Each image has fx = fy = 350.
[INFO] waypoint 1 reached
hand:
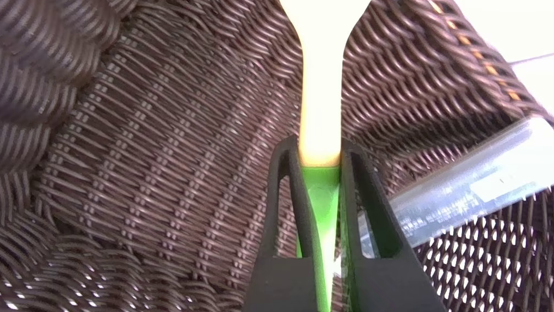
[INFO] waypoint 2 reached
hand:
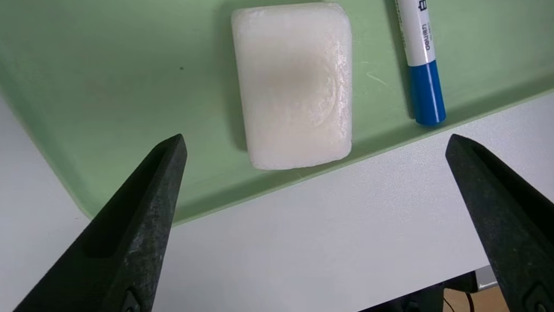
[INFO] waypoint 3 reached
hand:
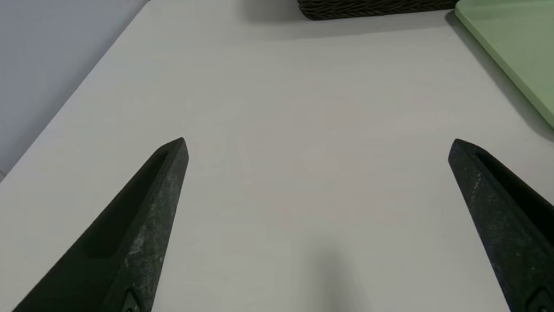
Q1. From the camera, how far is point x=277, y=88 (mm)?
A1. Point x=277, y=88 sits about 340 mm away.

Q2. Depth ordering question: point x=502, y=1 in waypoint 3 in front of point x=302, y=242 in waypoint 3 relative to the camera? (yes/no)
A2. No

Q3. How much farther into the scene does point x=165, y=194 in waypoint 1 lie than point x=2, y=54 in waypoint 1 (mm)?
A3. Close to 74 mm.

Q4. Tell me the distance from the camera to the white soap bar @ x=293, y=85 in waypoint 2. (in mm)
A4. 182 mm from the camera.

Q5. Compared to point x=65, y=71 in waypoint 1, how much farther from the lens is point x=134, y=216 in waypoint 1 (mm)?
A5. That's about 30 mm.

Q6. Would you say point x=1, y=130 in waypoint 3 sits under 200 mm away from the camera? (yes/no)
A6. No

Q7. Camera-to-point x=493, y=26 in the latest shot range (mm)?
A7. Around 372 mm.

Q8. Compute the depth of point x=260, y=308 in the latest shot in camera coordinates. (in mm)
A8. Point x=260, y=308 in the latest shot sits about 189 mm away.

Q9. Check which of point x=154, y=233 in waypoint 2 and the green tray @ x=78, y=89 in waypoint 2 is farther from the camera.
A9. The green tray @ x=78, y=89 in waypoint 2 sits farther back.

